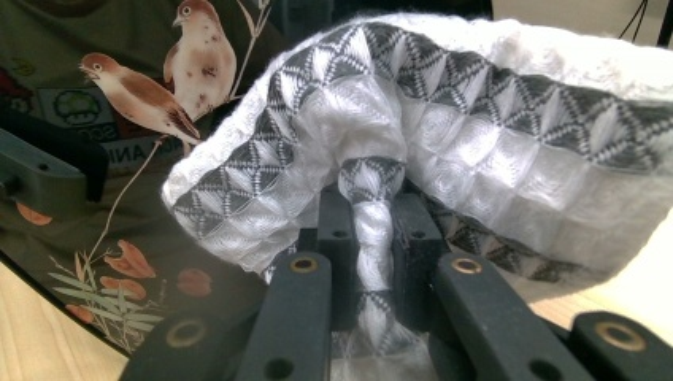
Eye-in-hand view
Operator: What is the direct line distance between point (x=62, y=335) and the white-and-grey cloth at (x=445, y=102)? (Unit: cm)
Robot: 27.1
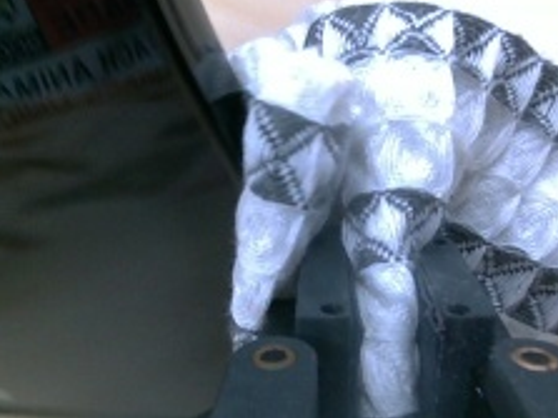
Operator: What is the direct line distance between point (x=446, y=231) and point (x=268, y=249)? (Unit: cm)
Robot: 3.2
